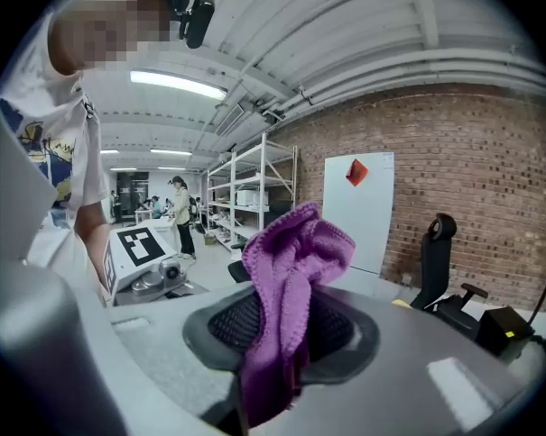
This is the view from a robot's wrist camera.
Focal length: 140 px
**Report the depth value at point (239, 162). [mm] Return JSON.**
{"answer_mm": 2329}

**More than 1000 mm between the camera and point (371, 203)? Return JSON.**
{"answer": false}

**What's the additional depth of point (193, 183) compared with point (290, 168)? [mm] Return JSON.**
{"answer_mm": 2786}

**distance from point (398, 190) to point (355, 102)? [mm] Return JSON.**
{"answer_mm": 1165}

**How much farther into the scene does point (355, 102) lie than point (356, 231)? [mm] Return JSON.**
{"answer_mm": 342}

